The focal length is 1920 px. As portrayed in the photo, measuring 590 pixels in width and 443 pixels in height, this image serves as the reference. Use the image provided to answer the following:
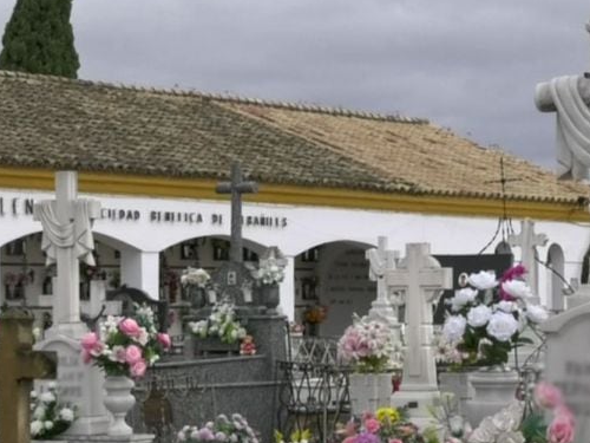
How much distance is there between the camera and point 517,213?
36949 millimetres

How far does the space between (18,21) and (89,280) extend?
31.3 ft

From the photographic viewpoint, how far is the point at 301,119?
38516mm

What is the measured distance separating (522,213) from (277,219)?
660 centimetres

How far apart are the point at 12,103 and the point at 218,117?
505 centimetres

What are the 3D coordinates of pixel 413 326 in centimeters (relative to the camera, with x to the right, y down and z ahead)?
(110, 97, 1774)

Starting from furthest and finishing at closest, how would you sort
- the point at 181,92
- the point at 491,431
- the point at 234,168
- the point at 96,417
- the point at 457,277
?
1. the point at 181,92
2. the point at 457,277
3. the point at 234,168
4. the point at 96,417
5. the point at 491,431

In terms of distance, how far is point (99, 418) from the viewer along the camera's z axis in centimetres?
1438

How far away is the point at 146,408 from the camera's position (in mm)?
16299

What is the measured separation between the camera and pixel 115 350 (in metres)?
14.2

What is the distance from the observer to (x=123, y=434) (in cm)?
1409

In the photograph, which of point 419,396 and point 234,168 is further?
point 234,168

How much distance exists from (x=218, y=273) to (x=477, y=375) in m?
13.2

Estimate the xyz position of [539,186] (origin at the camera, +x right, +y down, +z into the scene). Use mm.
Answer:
(4932, -714, 38549)

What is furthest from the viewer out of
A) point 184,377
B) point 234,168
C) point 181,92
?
point 181,92

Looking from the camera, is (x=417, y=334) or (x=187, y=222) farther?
(x=187, y=222)

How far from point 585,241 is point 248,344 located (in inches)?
837

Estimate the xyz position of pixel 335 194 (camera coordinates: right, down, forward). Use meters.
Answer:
(0.71, -0.47, 33.49)

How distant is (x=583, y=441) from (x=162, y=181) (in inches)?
887

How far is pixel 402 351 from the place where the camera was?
713 inches

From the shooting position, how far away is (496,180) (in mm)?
37881

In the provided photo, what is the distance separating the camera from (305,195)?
32935 mm

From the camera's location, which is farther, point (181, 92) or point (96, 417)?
point (181, 92)
